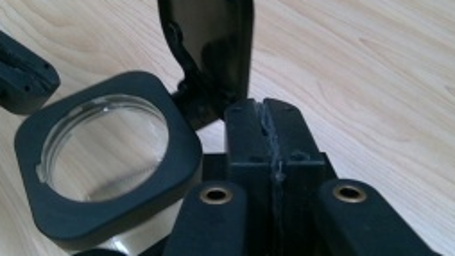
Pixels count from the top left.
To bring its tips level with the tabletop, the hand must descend 0.132 m.
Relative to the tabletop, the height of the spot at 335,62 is 0.000 m.
